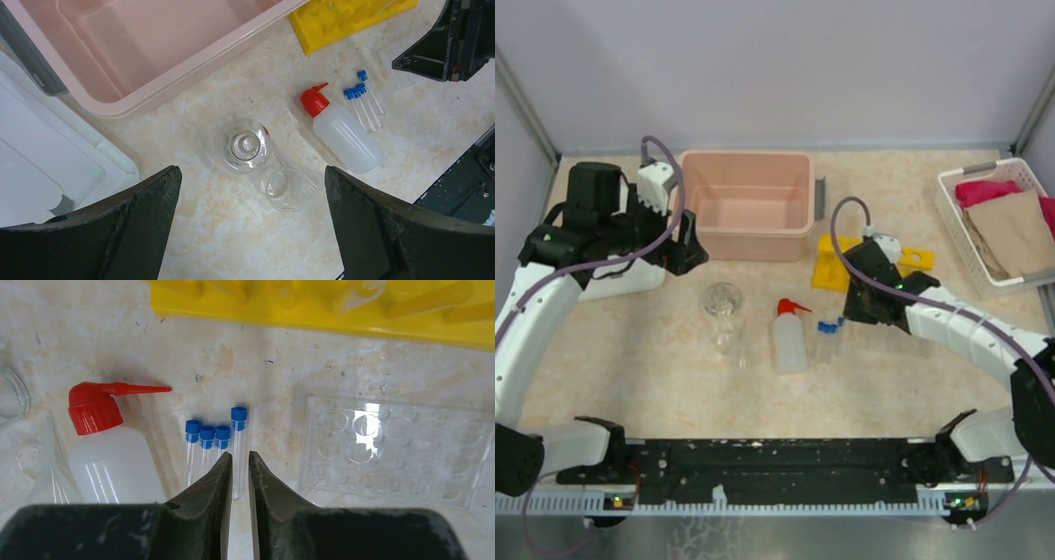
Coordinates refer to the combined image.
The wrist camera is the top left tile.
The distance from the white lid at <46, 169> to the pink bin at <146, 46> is 0.218 metres.
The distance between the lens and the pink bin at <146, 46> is 0.370 metres.
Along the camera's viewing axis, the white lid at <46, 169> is 0.339 metres out.
